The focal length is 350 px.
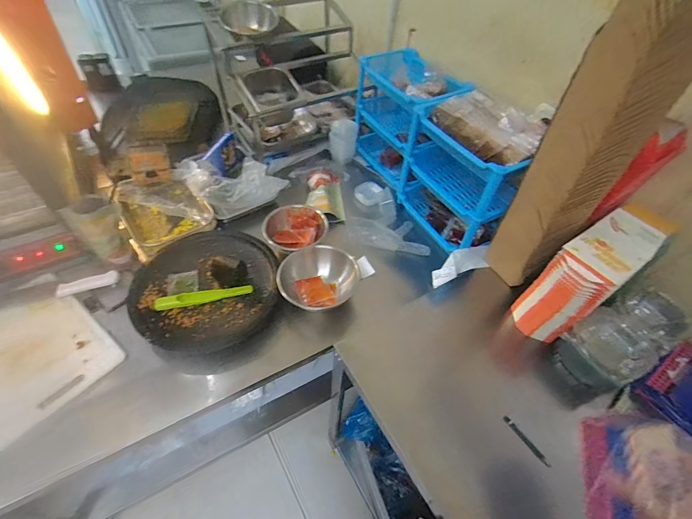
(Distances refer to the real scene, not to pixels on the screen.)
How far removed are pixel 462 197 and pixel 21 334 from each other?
105.5cm

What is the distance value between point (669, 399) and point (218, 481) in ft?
4.453

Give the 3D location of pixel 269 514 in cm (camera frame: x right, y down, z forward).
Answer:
(-27.5, 91.4, 124.5)

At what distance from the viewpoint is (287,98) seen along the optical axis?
44.17 inches

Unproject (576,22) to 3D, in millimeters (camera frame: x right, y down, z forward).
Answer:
(462, -476, 697)

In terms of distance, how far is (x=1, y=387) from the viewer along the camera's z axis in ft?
2.249

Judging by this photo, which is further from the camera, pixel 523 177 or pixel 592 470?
pixel 523 177

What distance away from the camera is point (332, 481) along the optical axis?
4.155 ft

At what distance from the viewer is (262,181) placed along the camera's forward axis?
40.11 inches

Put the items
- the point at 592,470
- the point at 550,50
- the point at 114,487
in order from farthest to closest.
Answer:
1. the point at 114,487
2. the point at 550,50
3. the point at 592,470

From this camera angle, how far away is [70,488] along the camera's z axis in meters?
1.098

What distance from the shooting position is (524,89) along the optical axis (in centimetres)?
92.5

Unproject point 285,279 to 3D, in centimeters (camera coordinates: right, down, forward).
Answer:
(-14.5, 4.9, 83.5)

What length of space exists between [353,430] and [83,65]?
1.673 metres

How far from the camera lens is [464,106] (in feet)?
2.841

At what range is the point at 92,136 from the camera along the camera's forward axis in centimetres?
127.0

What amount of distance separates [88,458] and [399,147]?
3.371ft

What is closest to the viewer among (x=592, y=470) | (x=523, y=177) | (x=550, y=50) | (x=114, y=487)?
(x=592, y=470)

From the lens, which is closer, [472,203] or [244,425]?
[472,203]

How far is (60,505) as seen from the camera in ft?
3.539

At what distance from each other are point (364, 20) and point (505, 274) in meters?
1.061

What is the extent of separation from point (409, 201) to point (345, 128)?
0.329 metres

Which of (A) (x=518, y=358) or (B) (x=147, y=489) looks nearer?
(A) (x=518, y=358)
